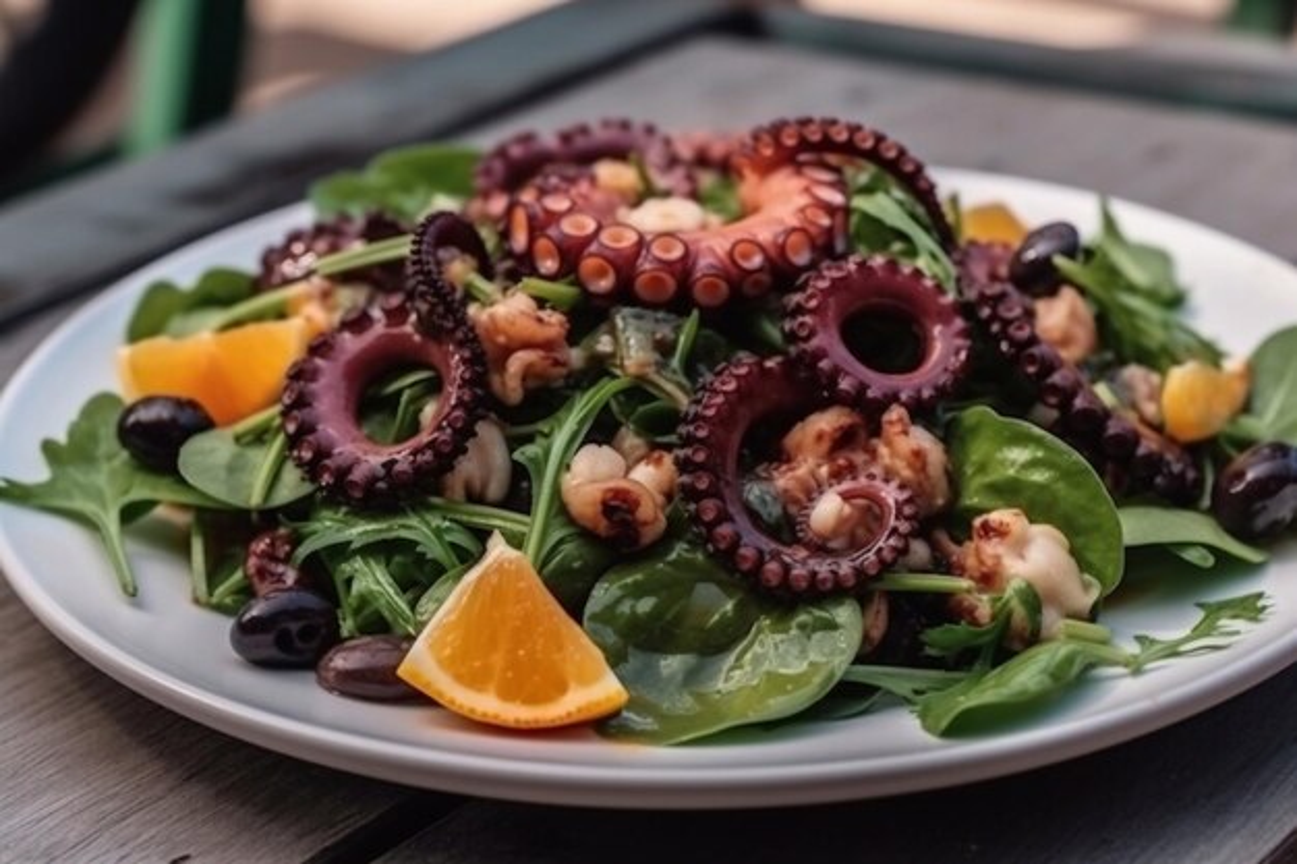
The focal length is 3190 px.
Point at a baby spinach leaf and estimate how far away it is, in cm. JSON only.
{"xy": [711, 647], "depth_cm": 70.8}
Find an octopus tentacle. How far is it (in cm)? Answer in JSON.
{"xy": [1072, 388], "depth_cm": 76.7}
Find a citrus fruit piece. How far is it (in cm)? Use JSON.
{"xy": [510, 651], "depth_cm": 68.5}
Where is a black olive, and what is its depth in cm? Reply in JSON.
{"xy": [284, 628], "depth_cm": 70.3}
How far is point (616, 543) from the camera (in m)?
0.72
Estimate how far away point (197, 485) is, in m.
0.77
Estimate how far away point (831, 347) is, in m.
0.75
